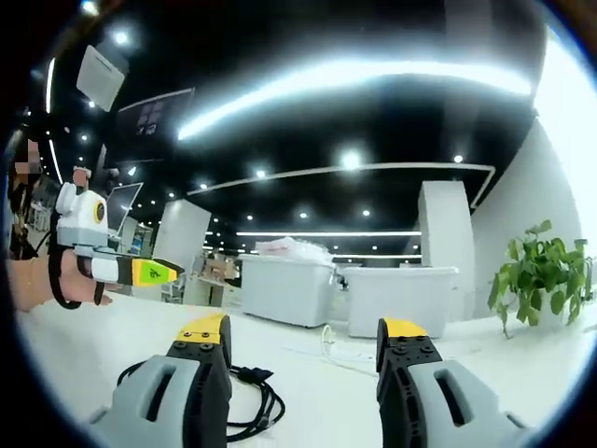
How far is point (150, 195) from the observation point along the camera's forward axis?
4491 mm

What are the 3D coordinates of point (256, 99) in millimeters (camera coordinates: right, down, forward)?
(-552, -1325, 1744)

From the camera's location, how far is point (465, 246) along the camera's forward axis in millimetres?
2129

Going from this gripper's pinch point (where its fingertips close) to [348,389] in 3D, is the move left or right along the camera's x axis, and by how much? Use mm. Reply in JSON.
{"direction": "right", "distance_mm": 47}

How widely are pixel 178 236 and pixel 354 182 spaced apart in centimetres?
434.2

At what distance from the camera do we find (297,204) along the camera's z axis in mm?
4663

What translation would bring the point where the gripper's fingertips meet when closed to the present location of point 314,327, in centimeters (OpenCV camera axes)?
(1.2, 35.3, 58.2)

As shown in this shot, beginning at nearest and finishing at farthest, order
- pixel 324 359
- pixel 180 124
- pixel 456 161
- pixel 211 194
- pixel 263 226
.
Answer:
pixel 324 359, pixel 180 124, pixel 456 161, pixel 211 194, pixel 263 226

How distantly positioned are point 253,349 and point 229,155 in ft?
11.59

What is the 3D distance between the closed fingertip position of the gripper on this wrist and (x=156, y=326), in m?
0.44

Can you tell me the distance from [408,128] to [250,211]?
173.63 inches

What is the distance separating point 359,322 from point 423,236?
277.7 cm

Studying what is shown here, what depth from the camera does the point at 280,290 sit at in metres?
0.76

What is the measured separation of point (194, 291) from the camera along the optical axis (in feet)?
10.74

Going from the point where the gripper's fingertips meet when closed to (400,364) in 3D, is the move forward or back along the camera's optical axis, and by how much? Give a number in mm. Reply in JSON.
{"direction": "back", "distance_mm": 74}

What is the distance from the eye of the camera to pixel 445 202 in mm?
2457

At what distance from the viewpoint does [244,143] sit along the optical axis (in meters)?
2.95

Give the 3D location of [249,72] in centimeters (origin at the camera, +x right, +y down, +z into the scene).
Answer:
(-66.9, -170.9, 166.3)

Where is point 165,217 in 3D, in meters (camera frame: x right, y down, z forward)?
(-3.981, -0.202, 4.438)

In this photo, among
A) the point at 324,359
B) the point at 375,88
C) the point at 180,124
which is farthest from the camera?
the point at 375,88

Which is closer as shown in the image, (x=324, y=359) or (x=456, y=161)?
(x=324, y=359)

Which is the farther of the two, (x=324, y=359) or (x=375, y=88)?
(x=375, y=88)

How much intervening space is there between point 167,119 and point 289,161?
9.114ft

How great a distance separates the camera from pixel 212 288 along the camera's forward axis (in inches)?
146.32

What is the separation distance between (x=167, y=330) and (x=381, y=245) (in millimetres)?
5521

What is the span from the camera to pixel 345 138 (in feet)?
8.64

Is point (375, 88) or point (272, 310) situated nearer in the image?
point (272, 310)
